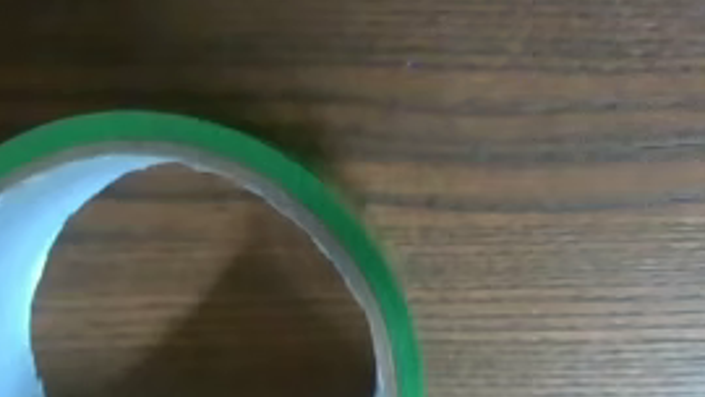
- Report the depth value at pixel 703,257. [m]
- 0.178 m
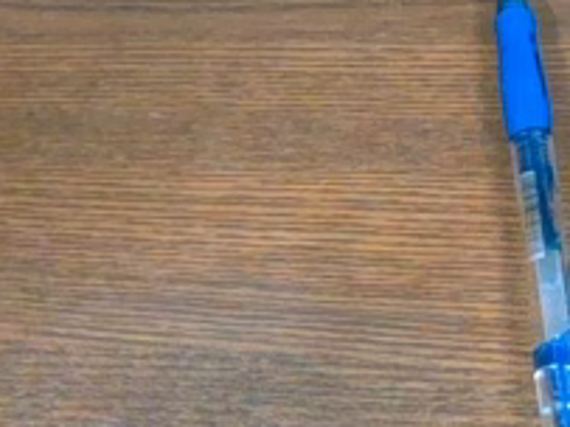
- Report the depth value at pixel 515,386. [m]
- 0.198 m
